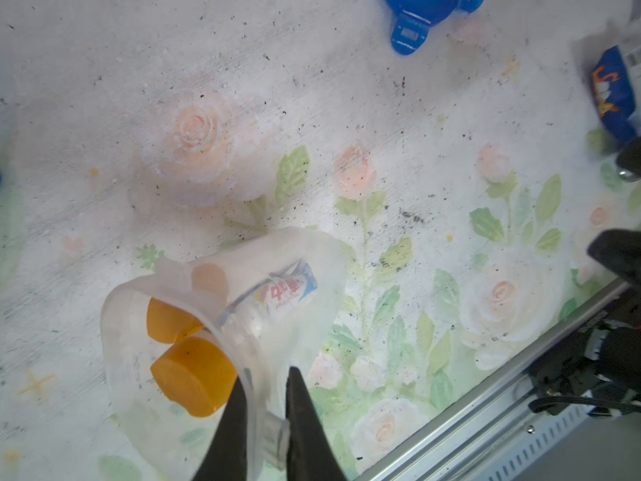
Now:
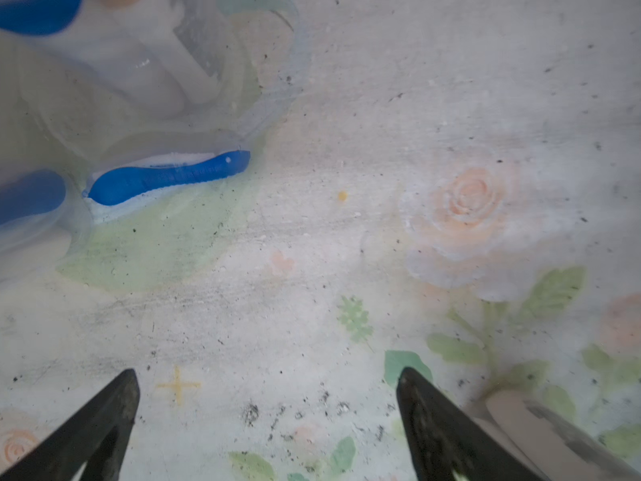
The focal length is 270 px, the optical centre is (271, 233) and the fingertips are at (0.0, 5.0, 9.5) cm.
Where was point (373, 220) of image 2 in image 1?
[130, 179]
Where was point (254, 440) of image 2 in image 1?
[127, 395]
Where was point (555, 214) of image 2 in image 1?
[262, 117]
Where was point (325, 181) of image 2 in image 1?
[75, 166]
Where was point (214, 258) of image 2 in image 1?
[13, 266]
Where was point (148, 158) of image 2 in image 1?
out of view
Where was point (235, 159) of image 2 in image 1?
out of view
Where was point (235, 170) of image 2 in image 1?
out of view
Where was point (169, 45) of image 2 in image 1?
out of view
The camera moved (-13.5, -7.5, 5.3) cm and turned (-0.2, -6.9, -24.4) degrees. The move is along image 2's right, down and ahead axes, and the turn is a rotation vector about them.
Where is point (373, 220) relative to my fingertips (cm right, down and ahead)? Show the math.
Match in image 1: (130, 179)
Lens distortion: small
With the camera's turn undone = (130, 179) rotated by (0.2, 6.9, 24.4) degrees = (201, 136)
Parallax in x = 201 − 373 = -172 px
Pixels from centre = 201 − 271 = -70 px
Depth = (focal length × move right − pixels from centre × move ahead) ÷ parallax = (270 × (-13.5) − (-70) × 5.3) ÷ (-172) = (-3645 − (-371)) ÷ (-172) = -3274 ÷ (-172) = 19.0 cm
Right of the camera = (x − centre x) × depth ÷ focal length = (373 − 271) × 19.0 ÷ 270 = 7.2 cm
Down from the camera = (y − centre y) × depth ÷ focal length = (220 − 233) × 19.0 ÷ 270 = -0.9 cm
From the fingertips = (right, down, depth) − fingertips = (7.2, -0.9, 19.0) − (0.0, 5.0, 9.5) = (7.2, -5.9, 9.5) cm
Between the fingers? no
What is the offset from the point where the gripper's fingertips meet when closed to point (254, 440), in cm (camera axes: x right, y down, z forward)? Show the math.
Match in image 1: (127, 395)
Lens distortion: small
With the camera's turn undone = (127, 395) rotated by (0.2, 6.9, 24.4) degrees = (117, 321)
Parallax in x = 117 − 254 = -137 px
Pixels from centre = 117 − 271 = -154 px
Depth = (focal length × move right − pixels from centre × move ahead) ÷ parallax = (270 × (-13.5) − (-154) × 5.3) ÷ (-137) = (-3645 − (-816.2)) ÷ (-137) = -2828.8 ÷ (-137) = 20.6 cm
Right of the camera ≈ -1.3 cm
Down from the camera ≈ 14.8 cm
From the fingertips = (right, down, depth) − fingertips = (-1.3, 14.8, 20.6) − (0.0, 5.0, 9.5) = (-1.3, 9.8, 11.1) cm
Between the fingers? no
